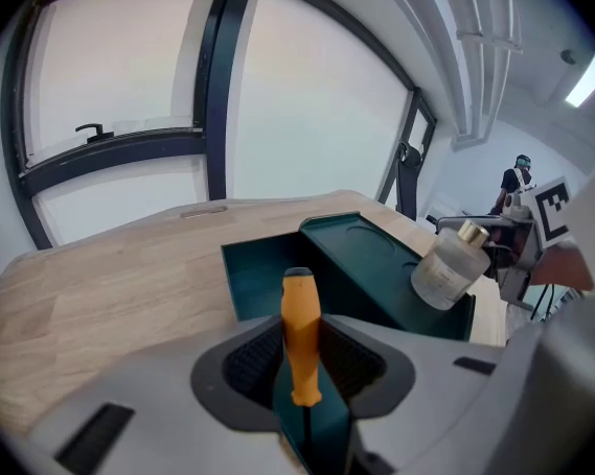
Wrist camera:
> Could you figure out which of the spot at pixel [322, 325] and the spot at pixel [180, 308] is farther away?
spot at pixel [180, 308]
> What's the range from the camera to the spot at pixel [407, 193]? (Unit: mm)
875
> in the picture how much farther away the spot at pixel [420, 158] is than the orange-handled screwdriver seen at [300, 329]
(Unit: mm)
834
